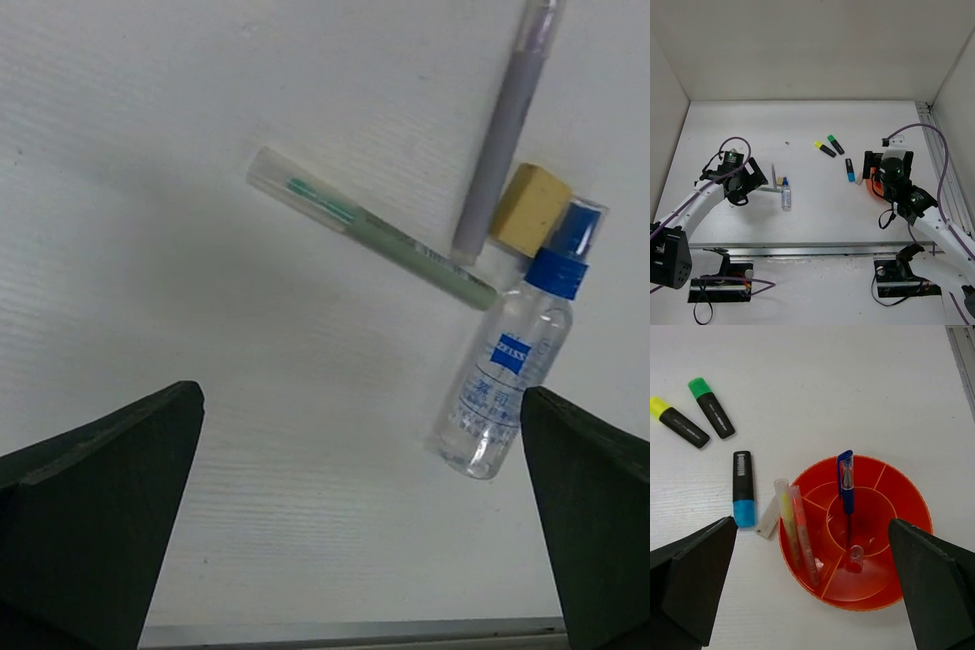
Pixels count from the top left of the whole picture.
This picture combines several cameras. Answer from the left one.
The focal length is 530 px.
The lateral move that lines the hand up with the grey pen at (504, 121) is 0.052 meters right.
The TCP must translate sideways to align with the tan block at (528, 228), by 0.067 meters right.
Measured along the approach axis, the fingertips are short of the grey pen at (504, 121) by 0.105 meters.
